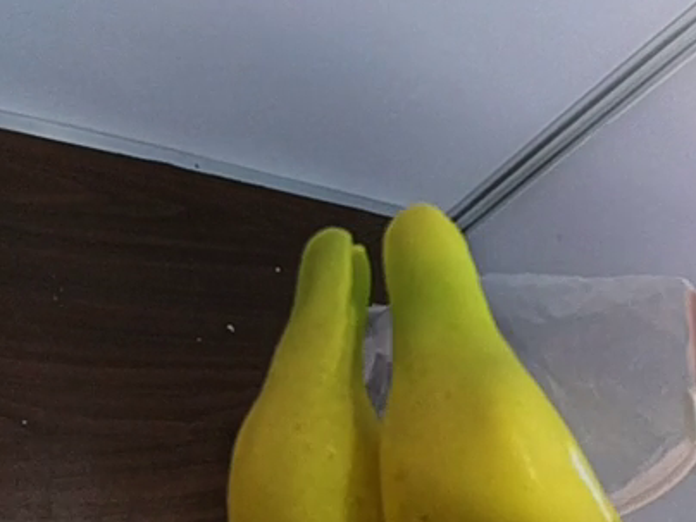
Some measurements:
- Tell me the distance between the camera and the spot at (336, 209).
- 62.3 centimetres.
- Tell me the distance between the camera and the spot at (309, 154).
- 59.1 centimetres.
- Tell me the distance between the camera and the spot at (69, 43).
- 40.4 centimetres.
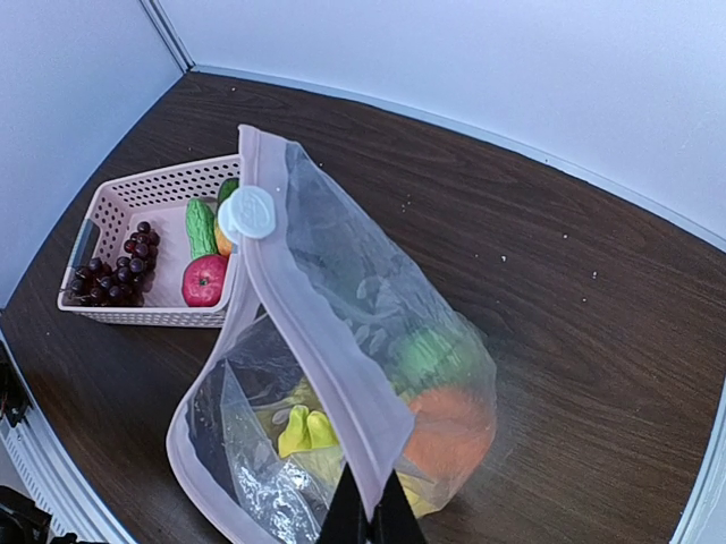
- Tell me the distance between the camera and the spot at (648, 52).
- 28.2 centimetres.
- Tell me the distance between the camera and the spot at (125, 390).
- 43.0 centimetres.
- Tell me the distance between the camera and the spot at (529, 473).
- 32.2 centimetres.
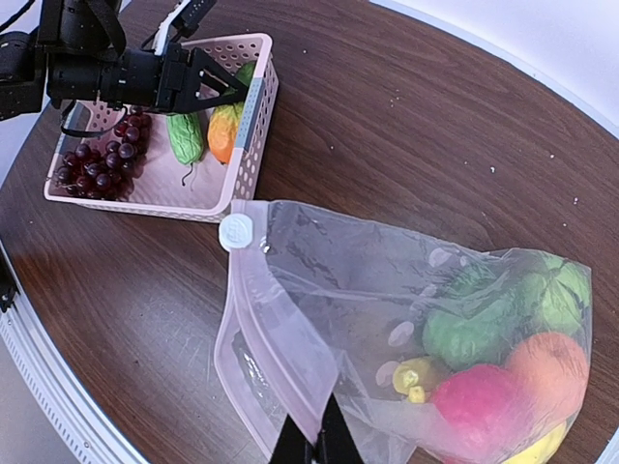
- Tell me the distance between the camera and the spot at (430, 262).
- 31.6 centimetres.
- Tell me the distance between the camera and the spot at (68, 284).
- 39.3 centimetres.
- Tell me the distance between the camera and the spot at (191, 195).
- 37.4 centimetres.
